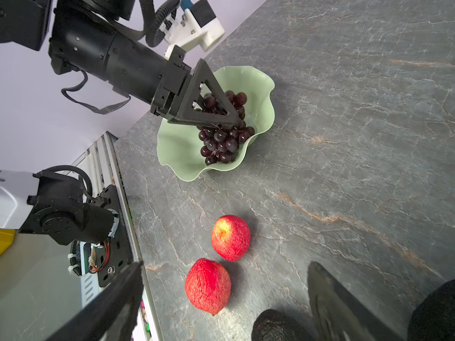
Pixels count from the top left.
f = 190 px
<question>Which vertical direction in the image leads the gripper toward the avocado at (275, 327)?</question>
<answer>Down</answer>
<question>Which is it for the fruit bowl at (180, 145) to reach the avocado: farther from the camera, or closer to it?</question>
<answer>Closer</answer>
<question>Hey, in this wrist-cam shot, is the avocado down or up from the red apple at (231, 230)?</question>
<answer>Down</answer>
